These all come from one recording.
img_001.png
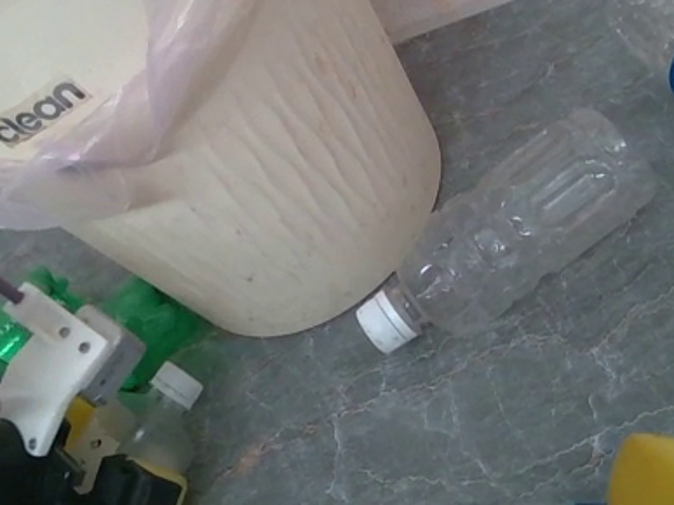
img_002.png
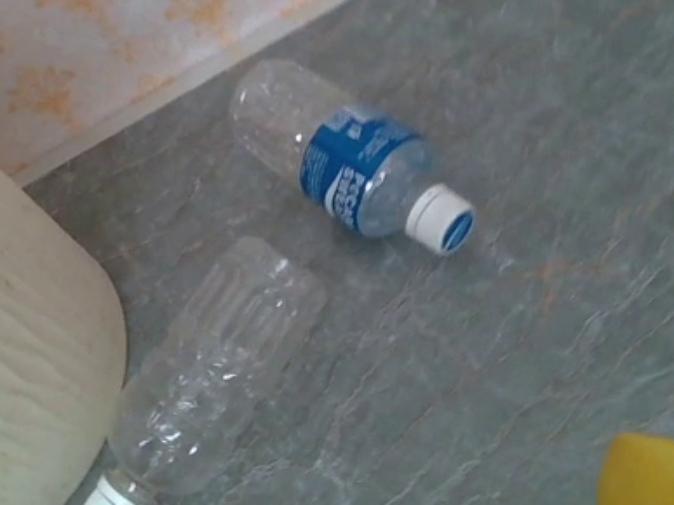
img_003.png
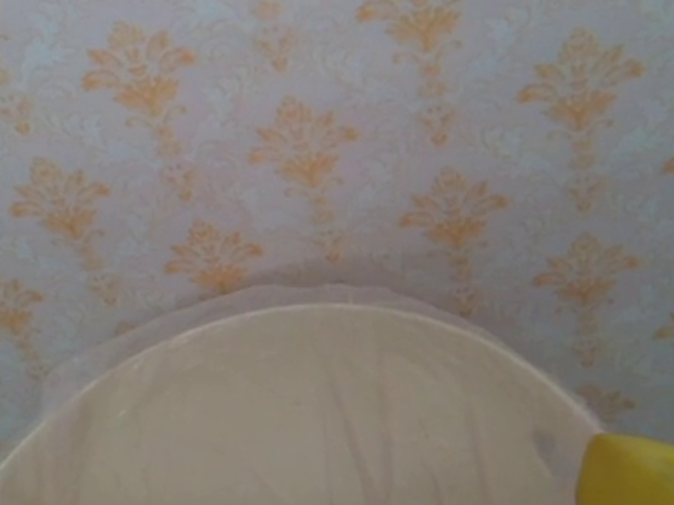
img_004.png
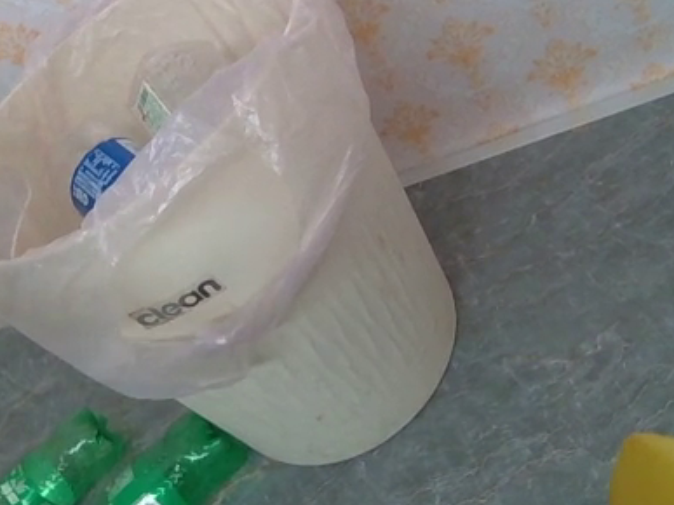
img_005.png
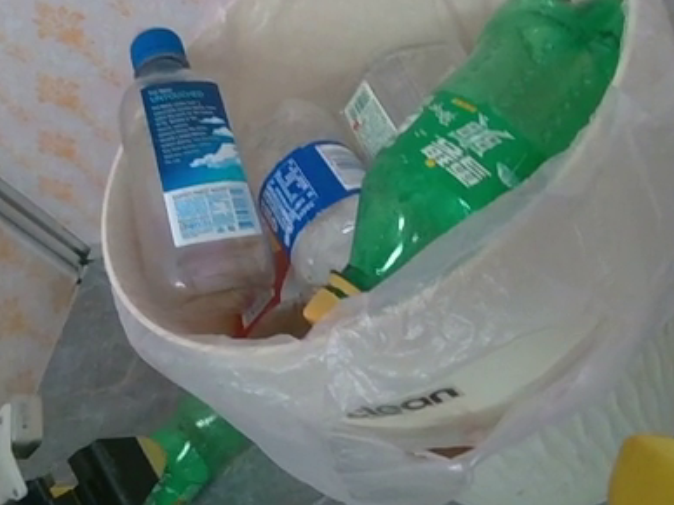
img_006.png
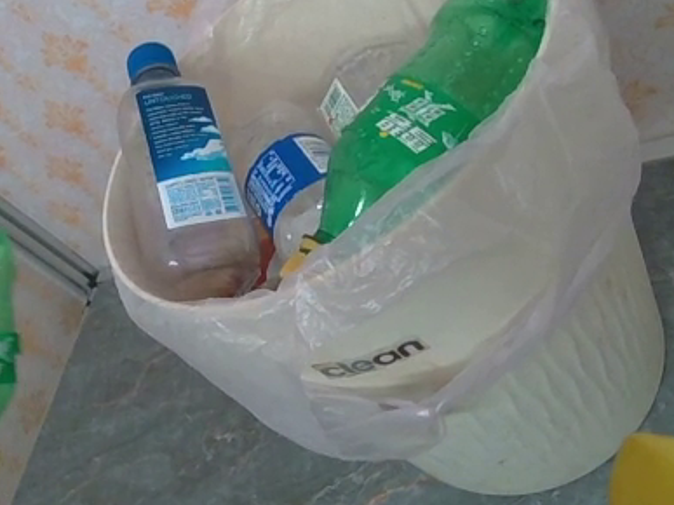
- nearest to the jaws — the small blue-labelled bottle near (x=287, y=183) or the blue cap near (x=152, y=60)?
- The small blue-labelled bottle.
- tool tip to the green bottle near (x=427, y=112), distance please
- About 0.199m.
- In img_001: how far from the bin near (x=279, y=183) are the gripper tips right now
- About 0.259m.
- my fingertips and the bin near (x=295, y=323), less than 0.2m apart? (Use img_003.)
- No.
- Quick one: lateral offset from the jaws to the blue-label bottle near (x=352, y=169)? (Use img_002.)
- Right 0.043m.
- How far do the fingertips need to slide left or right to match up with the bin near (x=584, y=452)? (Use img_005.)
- Right 0.161m.
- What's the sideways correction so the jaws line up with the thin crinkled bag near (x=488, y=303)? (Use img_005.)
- Right 0.061m.
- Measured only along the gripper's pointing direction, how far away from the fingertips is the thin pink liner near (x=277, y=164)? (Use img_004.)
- About 0.205m.
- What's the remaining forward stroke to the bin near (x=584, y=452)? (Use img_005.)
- About 0.188m.
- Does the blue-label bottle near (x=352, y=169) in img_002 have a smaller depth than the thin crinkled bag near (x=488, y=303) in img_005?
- No.
